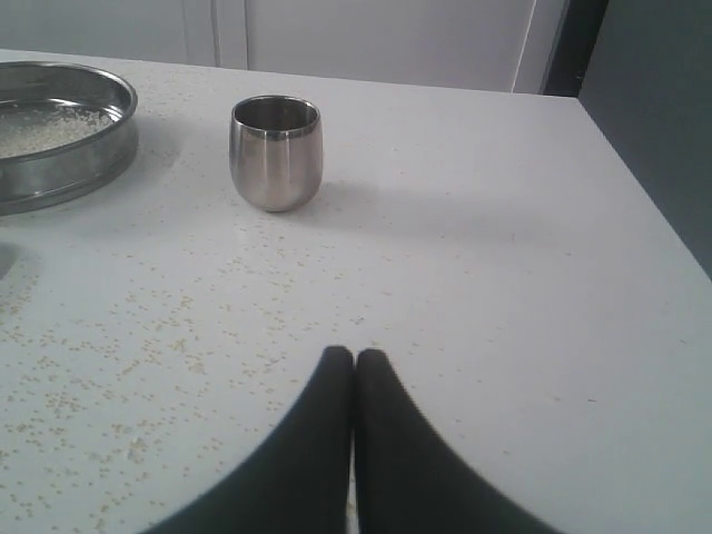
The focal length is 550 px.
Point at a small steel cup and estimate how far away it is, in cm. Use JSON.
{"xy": [290, 119], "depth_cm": 46.6}
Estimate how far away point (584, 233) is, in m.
0.46
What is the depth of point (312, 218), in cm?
45.4
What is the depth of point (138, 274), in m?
0.39
